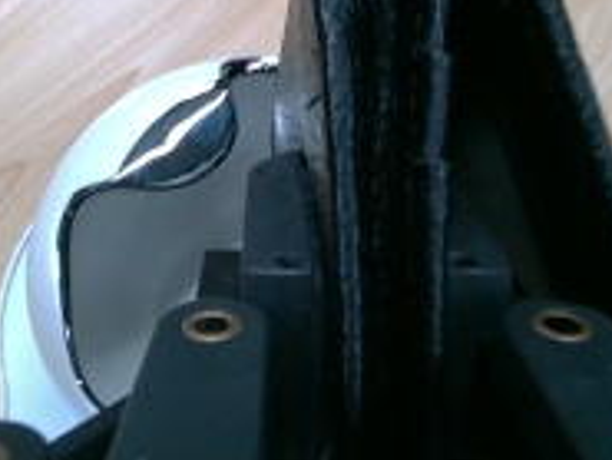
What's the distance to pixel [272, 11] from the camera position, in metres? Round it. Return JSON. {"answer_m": 0.36}
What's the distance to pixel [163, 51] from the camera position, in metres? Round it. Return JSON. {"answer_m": 0.35}
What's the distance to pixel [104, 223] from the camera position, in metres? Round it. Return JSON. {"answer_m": 0.19}
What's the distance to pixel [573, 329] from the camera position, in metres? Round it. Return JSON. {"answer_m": 0.08}
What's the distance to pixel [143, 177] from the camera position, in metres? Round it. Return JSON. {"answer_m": 0.19}
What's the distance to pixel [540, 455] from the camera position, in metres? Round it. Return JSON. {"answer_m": 0.06}
